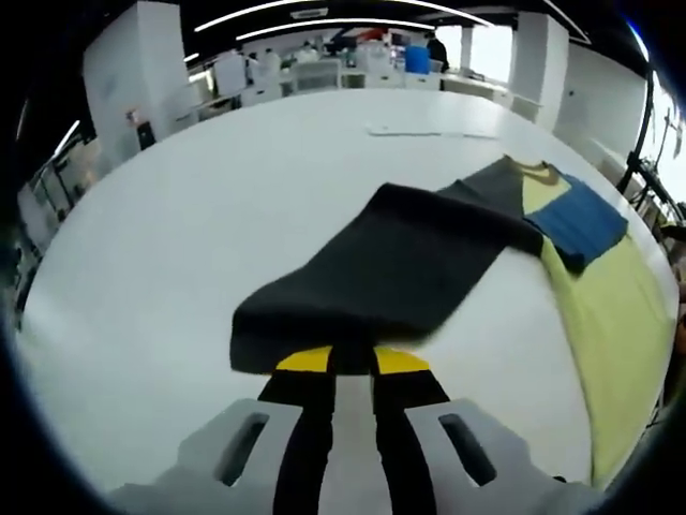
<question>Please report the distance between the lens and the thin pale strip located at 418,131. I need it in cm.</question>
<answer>About 36 cm.</answer>
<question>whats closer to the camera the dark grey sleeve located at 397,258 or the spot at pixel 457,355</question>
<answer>The spot at pixel 457,355.</answer>
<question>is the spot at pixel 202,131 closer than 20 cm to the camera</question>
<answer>No.</answer>
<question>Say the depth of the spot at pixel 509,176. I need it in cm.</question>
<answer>About 25 cm.</answer>
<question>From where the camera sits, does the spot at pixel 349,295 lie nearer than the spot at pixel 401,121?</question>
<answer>Yes.</answer>
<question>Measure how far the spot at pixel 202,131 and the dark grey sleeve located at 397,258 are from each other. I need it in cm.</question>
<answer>About 77 cm.</answer>
